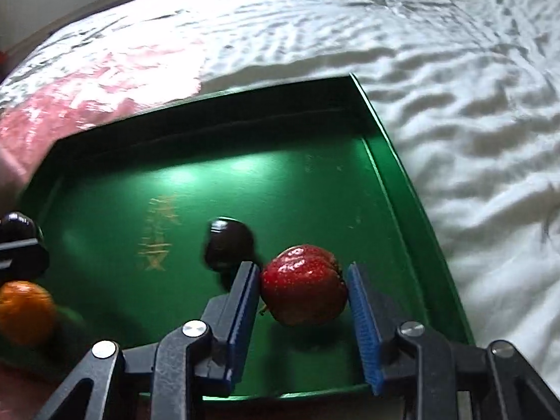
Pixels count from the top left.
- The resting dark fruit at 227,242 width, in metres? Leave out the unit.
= 0.025
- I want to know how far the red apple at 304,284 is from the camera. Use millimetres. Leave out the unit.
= 109
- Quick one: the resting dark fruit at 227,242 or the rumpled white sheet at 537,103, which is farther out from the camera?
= rumpled white sheet
